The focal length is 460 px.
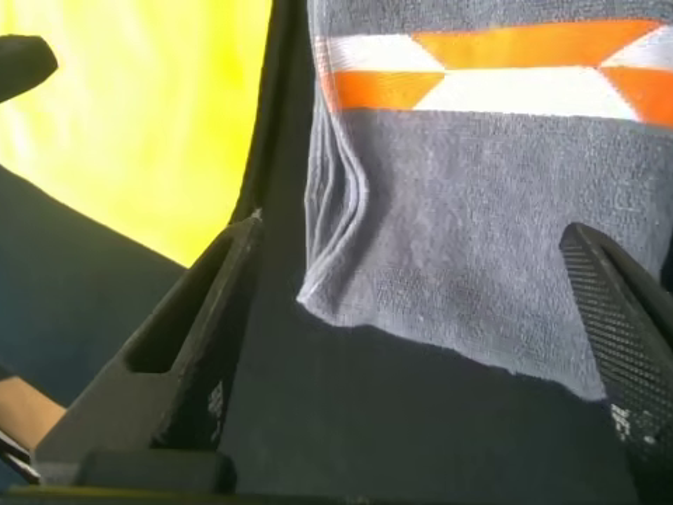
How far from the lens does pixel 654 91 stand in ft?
0.49

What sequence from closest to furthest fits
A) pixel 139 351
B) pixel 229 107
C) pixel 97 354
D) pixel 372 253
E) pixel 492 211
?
pixel 139 351 → pixel 492 211 → pixel 372 253 → pixel 229 107 → pixel 97 354

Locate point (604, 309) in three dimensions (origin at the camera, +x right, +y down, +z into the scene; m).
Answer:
(0.062, 0.013, 0.100)

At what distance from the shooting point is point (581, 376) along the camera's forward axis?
0.603 feet

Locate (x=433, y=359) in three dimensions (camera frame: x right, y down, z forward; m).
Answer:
(0.054, 0.059, 0.248)

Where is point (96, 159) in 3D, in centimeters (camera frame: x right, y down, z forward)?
(-17.7, -6.9, 35.2)

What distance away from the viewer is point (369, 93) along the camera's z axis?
20.8cm

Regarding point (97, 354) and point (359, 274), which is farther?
point (97, 354)

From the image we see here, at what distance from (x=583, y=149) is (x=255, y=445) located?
289 millimetres

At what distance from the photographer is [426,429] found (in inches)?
10.19

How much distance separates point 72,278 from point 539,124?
1.324 feet

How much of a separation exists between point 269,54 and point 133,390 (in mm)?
231

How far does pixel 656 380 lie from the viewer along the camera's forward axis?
0.258 feet

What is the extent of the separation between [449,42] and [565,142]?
6.4 cm

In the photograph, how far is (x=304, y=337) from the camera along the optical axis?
0.965 ft

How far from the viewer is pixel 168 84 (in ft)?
1.00

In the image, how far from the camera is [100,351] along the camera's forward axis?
417 millimetres

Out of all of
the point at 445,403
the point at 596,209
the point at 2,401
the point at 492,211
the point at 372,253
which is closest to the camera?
the point at 596,209

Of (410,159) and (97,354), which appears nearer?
(410,159)

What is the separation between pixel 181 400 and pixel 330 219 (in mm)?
159

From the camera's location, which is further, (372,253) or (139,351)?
(372,253)

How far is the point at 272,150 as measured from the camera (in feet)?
0.92

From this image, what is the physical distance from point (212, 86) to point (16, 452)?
0.49m
